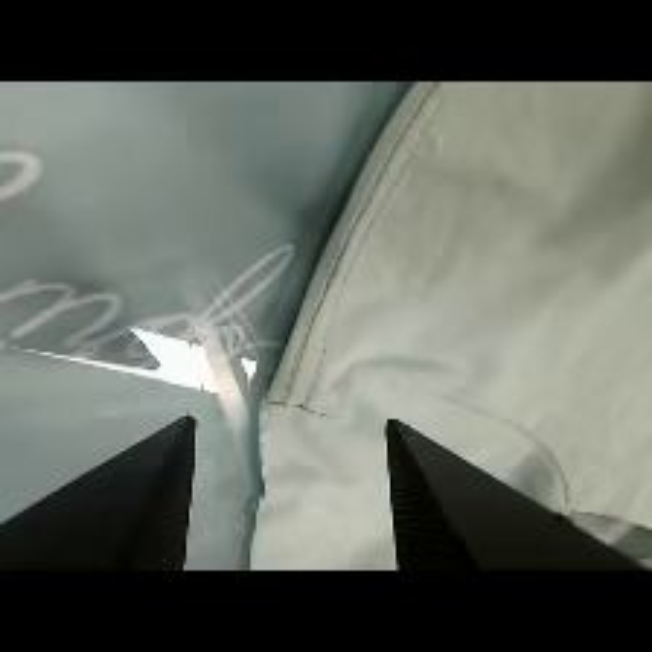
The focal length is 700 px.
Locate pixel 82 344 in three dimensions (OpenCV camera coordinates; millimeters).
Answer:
(-51, 2, 161)

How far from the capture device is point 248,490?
0.24 metres

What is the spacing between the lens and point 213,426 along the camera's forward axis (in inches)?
8.08

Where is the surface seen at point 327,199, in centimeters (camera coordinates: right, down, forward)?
(0.6, -3.4, 17.0)

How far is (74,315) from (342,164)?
0.07 meters

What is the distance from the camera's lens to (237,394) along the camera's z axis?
0.20m

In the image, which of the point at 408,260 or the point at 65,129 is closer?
the point at 65,129

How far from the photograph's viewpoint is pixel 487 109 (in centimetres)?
17.8

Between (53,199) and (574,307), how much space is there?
0.668ft

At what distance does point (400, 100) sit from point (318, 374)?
0.09 meters

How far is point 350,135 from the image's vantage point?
0.16 m

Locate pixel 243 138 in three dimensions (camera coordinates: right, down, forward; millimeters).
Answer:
(-13, -42, 146)

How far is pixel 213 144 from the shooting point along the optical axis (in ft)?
0.47

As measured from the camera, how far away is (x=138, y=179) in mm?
140

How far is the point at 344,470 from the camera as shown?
0.26 m

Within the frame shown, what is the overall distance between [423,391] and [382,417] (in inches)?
0.71

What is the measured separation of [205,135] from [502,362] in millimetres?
167

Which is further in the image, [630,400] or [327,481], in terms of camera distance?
[630,400]

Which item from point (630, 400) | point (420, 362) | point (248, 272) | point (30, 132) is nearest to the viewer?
point (30, 132)

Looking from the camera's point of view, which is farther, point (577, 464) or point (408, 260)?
point (577, 464)

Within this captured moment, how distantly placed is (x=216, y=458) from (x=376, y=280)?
7.4 centimetres

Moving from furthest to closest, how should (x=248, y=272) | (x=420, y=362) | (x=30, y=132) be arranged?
(x=420, y=362), (x=248, y=272), (x=30, y=132)

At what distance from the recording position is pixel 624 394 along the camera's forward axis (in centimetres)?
35.7
